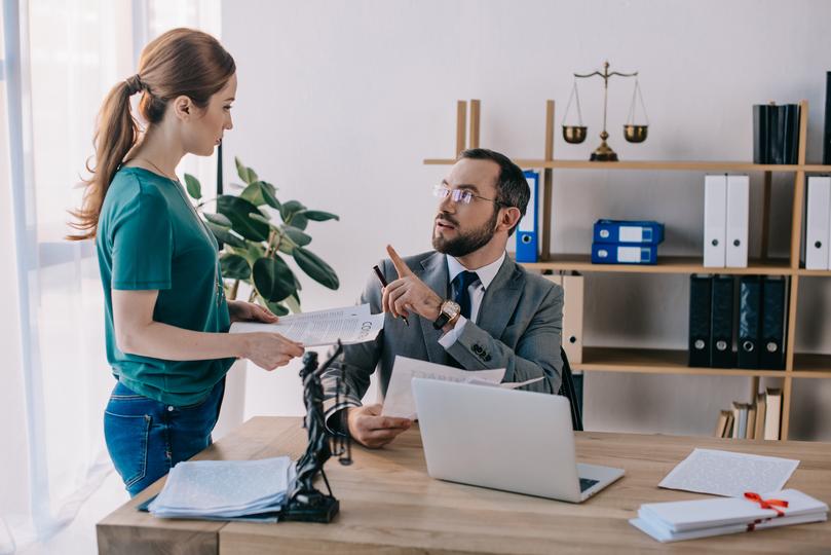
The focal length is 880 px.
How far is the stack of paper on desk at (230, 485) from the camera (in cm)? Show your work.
Endpoints: (162, 486), (290, 490)
Real size ~ 22.1 cm
Apparent size = sqrt((290 - 162)**2 + (490 - 486)**2) = 128 px
Distance from the camera = focal length * real size / apparent size = 880 * 22.1 / 128 = 151.9 cm
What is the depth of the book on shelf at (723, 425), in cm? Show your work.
Endpoints: (726, 409), (722, 438)
Real size ~ 11.8 cm
Apparent size = sqrt((726 - 722)**2 + (438 - 409)**2) = 29 px
Distance from the camera = focal length * real size / apparent size = 880 * 11.8 / 29 = 358.1 cm
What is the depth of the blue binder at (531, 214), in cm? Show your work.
Endpoints: (528, 170), (526, 263)
Real size ~ 35.9 cm
Apparent size = sqrt((528 - 526)**2 + (263 - 170)**2) = 93 px
Distance from the camera = focal length * real size / apparent size = 880 * 35.9 / 93 = 339.7 cm
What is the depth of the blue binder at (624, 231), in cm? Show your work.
Endpoints: (592, 230), (664, 233)
Real size ~ 27.7 cm
Apparent size = sqrt((664 - 592)**2 + (233 - 230)**2) = 72 px
Distance from the camera = focal length * real size / apparent size = 880 * 27.7 / 72 = 338.6 cm
